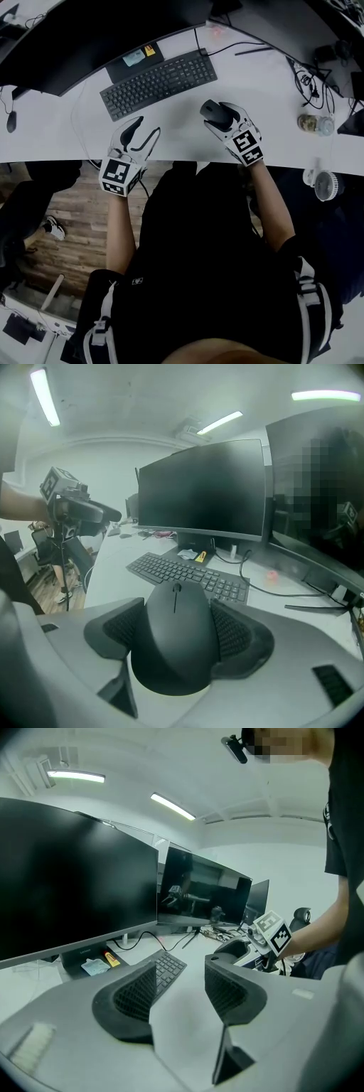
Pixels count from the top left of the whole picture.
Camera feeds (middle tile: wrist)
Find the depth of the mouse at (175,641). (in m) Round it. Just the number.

0.06

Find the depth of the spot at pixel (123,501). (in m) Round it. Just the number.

2.38

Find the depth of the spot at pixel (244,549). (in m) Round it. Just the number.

0.41

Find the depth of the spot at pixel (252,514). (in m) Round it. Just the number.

0.28

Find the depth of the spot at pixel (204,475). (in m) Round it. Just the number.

0.32

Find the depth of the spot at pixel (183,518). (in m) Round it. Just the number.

0.40

